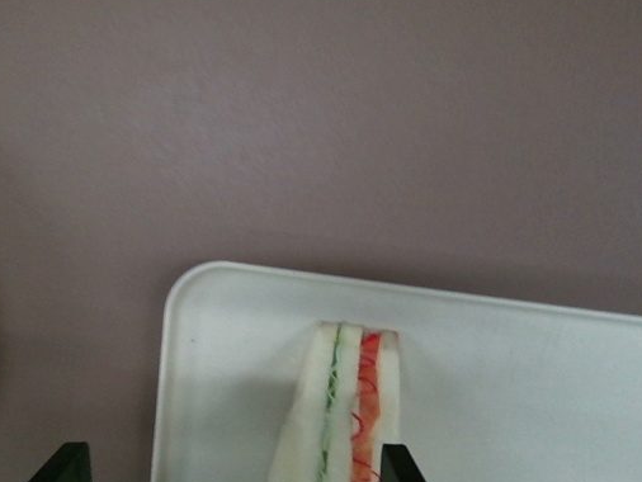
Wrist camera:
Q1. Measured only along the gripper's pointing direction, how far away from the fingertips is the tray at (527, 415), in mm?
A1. 132 mm

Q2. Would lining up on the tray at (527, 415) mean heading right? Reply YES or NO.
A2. YES

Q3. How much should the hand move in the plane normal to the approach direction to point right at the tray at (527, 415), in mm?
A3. 168 mm right and 45 mm down

